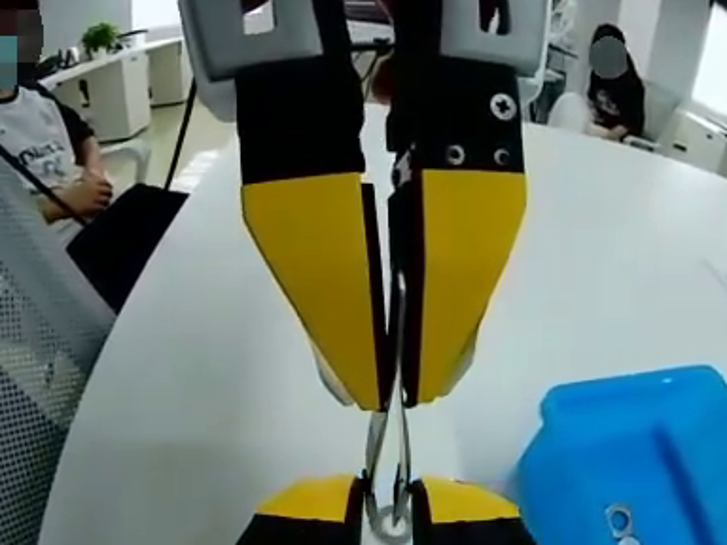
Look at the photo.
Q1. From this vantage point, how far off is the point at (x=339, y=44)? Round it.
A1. It's roughly 7 cm from the lens.

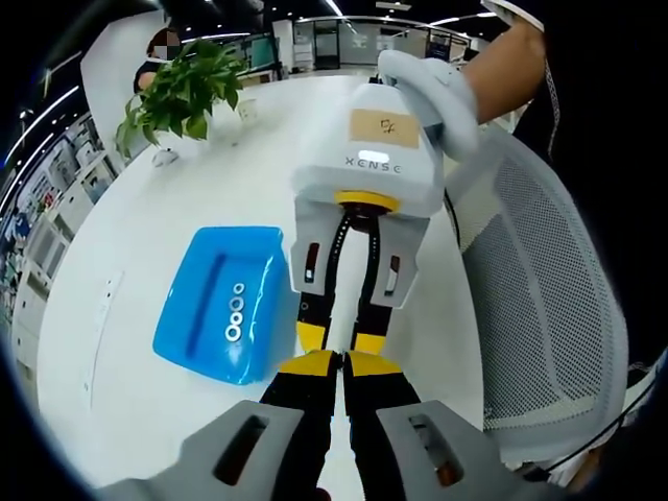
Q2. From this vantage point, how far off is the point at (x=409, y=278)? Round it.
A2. It's roughly 14 cm from the lens.

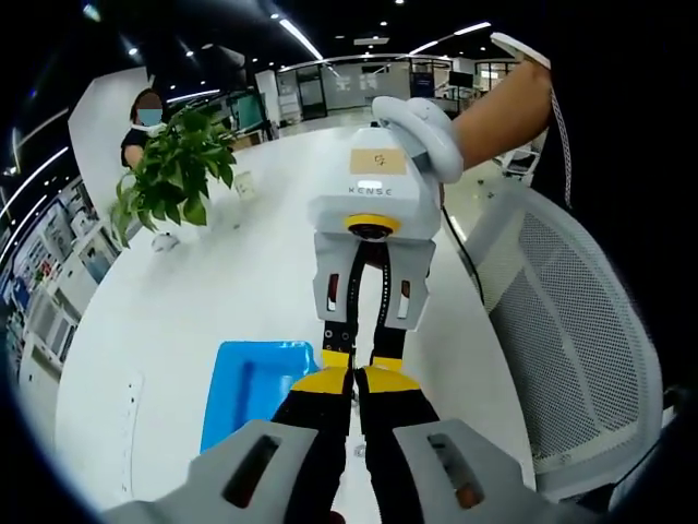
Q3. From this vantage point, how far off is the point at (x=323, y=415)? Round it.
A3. It's roughly 6 cm from the lens.

